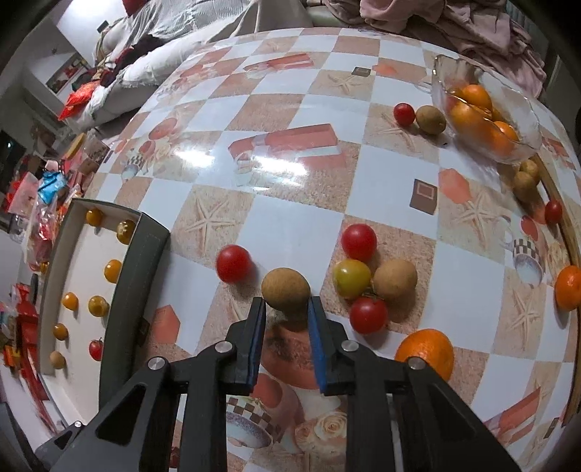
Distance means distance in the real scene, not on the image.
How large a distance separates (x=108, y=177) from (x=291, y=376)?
34.3cm

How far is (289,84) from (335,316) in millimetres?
238

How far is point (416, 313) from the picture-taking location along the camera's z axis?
114mm

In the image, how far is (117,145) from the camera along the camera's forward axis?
0.27m

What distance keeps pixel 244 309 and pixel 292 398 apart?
0.07 meters

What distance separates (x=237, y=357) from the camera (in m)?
0.07

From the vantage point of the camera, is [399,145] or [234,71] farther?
[234,71]

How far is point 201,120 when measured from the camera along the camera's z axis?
222mm

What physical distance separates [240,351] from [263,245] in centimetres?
8.5

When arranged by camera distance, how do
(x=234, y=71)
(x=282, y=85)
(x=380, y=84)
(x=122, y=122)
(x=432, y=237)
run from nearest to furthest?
1. (x=432, y=237)
2. (x=380, y=84)
3. (x=282, y=85)
4. (x=234, y=71)
5. (x=122, y=122)

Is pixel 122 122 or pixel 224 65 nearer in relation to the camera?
pixel 224 65

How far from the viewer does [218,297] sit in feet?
0.47

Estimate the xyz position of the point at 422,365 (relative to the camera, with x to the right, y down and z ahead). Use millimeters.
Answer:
(48, 46, 60)

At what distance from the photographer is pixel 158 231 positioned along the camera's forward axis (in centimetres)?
15.9

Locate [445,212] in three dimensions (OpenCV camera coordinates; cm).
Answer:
(10.9, -1.8, 13.1)

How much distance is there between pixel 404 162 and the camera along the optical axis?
15.1 centimetres

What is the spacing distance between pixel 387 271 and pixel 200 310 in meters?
0.12

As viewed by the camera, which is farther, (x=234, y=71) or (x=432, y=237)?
(x=234, y=71)

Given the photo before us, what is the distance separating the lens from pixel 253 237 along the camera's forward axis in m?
0.15

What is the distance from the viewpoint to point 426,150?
5.93 inches

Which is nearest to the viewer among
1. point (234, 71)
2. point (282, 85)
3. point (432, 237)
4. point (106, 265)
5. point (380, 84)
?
point (432, 237)

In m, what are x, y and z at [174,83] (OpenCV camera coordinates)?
(-0.209, -0.286, 0.301)

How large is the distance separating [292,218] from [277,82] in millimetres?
182
